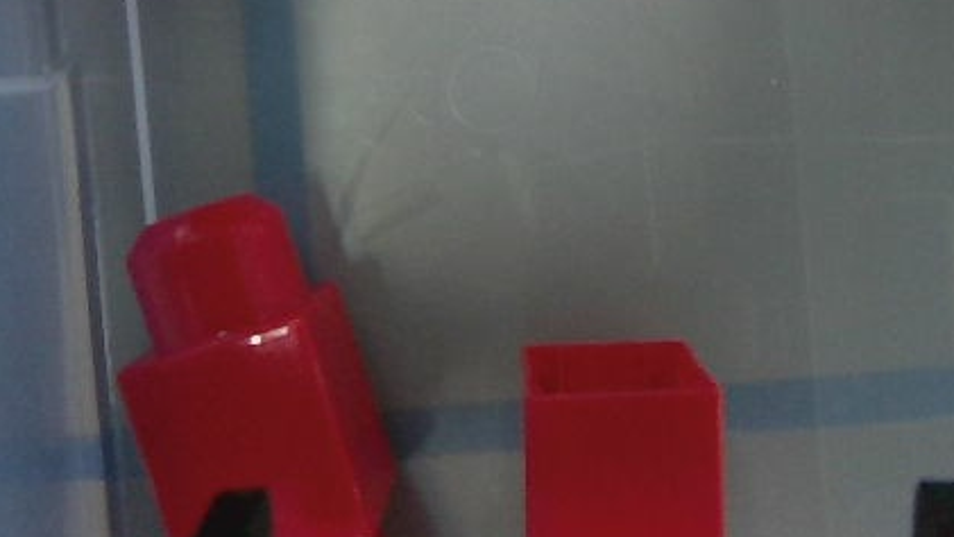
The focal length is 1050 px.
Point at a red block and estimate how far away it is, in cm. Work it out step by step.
Pixel: (622, 418)
Edges: (529, 509), (721, 506)
Size in pixels = √((721 - 529)² + (509 - 506)²) = 192 px
True size ≈ 3.0 cm
Depth = focal length · true size / size in pixels = 1050 · 3.0 / 192 = 16.4 cm
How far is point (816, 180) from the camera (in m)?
0.204
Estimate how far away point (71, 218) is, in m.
0.199
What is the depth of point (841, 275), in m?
0.205
